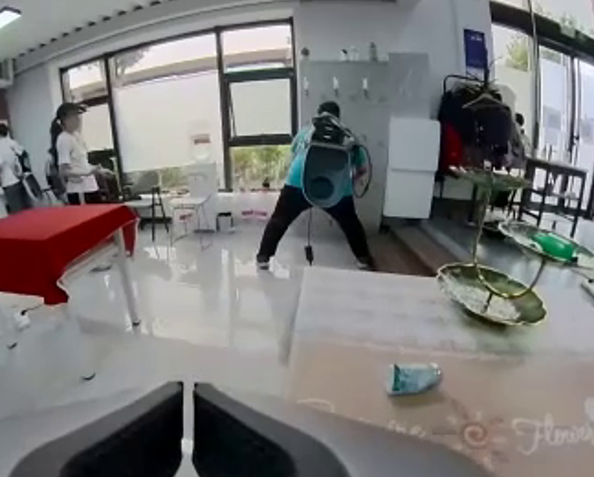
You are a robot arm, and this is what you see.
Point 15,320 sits 1.2 meters from the camera.
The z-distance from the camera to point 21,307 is 1.4 meters.
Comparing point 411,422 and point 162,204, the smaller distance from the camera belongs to point 411,422.
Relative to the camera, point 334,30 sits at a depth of 2.9 meters.
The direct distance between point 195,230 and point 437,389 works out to 3.2 meters.
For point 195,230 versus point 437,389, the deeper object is point 195,230.
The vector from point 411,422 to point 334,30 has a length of 3.6 meters.
